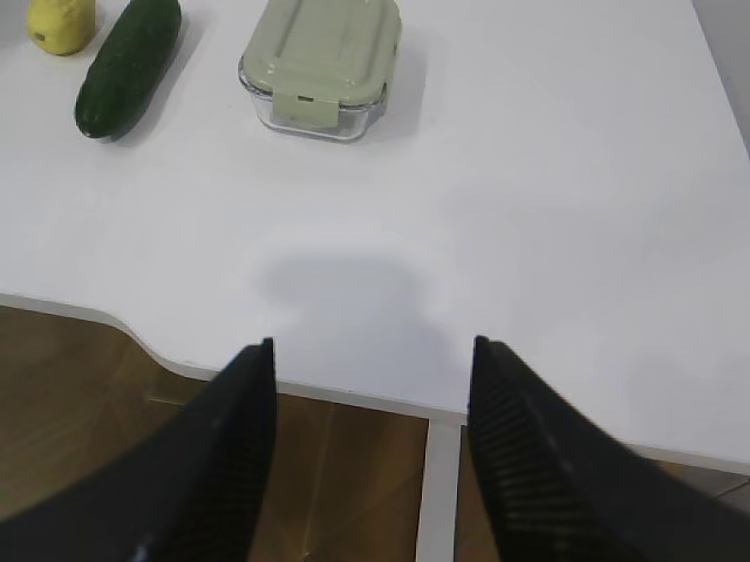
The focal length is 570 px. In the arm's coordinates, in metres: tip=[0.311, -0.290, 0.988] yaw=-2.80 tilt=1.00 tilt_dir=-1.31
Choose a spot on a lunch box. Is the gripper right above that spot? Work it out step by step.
Lunch box: at (322, 64)
Going straight down, the gripper lands at: (314, 525)
Offset right in the image: about -0.009 m
Offset up in the image: about 0.291 m
Image right, in the arm's axes = (cos(yaw), sin(yaw)) = (cos(-2.80), sin(-2.80)) = (-0.942, -0.335)
Image up, in the arm's axes = (-sin(yaw), cos(yaw)) = (0.335, -0.942)
Move = offset right * image right + offset up * image up = -0.009 * (-0.942, -0.335) + 0.291 * (0.335, -0.942) = (0.106, -0.271) m
Target = tip + move = (0.311, -0.290) + (0.106, -0.271) = (0.417, -0.561) m
Distance to move = sqrt(0.106^2 + (-0.271)^2) = 0.291 m
Lined up (within 0.02 m)? 0.291 >= 0.02, so no
